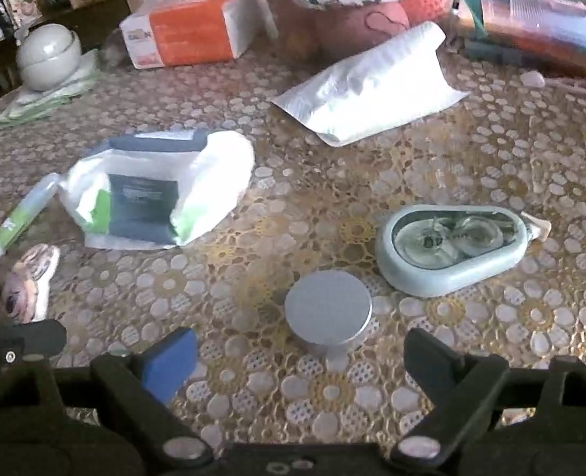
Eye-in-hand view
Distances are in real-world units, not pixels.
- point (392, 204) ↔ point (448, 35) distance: 218 millimetres.
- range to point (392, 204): 228 millimetres.
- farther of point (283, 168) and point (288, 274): Point (283, 168).
